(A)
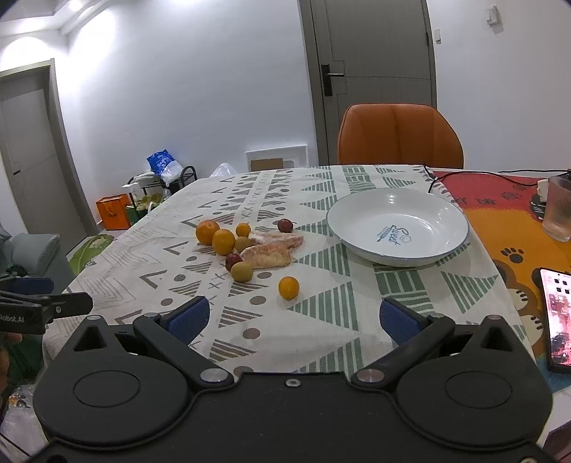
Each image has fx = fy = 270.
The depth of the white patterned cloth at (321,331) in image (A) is two hundred forty-nine millimetres.
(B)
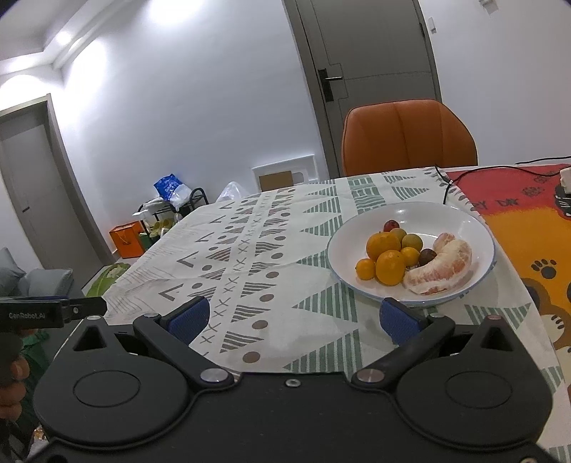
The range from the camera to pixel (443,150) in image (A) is eight hundred seven millimetres.
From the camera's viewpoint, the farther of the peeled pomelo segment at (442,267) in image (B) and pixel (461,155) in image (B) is pixel (461,155) in image (B).
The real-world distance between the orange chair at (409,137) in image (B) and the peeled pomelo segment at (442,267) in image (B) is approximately seven hundred one millimetres.
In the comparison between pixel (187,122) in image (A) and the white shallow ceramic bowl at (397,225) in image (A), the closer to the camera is the white shallow ceramic bowl at (397,225) in image (A).
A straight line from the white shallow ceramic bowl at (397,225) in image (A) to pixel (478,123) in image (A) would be one thousand one hundred forty-two millimetres long.
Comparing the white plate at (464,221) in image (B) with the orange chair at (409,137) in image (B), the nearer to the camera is the white plate.
